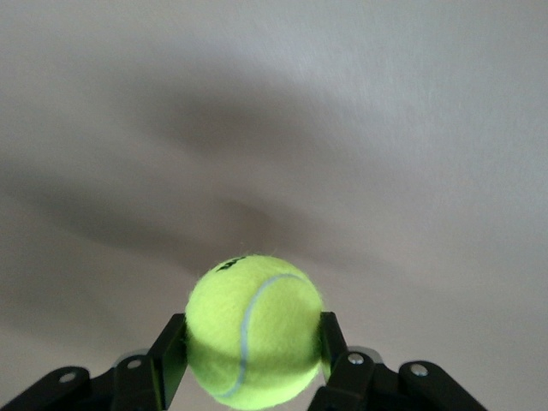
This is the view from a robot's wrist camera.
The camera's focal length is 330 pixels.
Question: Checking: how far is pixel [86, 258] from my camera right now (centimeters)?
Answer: 24.3 cm

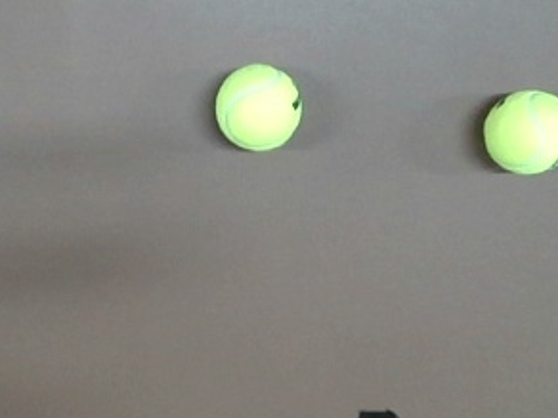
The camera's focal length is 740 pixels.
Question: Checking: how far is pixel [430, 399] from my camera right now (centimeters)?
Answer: 68.7 cm

